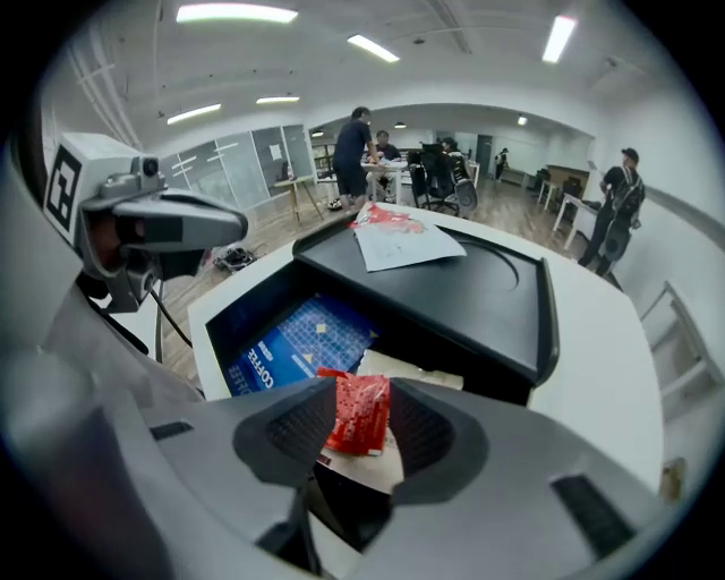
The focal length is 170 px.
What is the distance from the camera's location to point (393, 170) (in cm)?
191.8

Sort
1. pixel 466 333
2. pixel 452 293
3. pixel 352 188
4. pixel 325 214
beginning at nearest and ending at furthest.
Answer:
pixel 466 333 → pixel 452 293 → pixel 352 188 → pixel 325 214

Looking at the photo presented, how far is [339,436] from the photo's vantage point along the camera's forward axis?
0.323 feet

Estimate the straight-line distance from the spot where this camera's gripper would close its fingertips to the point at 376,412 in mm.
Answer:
32

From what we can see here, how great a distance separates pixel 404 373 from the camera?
123mm

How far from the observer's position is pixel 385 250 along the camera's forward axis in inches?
6.13

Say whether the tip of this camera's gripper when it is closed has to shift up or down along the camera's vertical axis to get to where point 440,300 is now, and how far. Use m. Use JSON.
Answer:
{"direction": "up", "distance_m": 0.048}

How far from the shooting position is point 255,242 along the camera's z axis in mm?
2317

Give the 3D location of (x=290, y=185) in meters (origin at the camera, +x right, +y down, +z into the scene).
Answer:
(-1.094, -1.606, 2.153)

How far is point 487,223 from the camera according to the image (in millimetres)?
2187

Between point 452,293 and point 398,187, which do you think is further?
point 398,187

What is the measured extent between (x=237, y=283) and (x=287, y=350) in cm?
20.7

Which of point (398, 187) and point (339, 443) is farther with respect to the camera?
point (398, 187)

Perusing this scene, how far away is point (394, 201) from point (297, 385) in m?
3.37

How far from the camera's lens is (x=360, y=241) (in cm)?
17.3

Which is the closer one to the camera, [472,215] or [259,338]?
[259,338]

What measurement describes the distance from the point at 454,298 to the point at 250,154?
5.92 meters

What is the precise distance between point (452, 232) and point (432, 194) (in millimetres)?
2678

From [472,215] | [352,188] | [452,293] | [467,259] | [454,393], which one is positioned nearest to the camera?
[454,393]

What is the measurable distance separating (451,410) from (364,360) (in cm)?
8.6

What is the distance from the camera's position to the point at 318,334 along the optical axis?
0.541 feet

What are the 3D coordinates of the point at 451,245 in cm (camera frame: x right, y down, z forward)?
(8.6, -4.9, 15.6)

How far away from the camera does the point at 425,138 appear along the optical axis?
3.34 m

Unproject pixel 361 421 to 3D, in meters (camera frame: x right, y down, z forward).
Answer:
(-0.002, 0.087, 0.102)

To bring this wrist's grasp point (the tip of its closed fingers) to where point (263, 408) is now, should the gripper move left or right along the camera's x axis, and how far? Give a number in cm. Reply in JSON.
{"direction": "left", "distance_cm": 3.5}

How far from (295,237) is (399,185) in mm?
1595

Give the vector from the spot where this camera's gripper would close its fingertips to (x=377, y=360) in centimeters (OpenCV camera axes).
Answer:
(1.7, 0.1, 2.8)
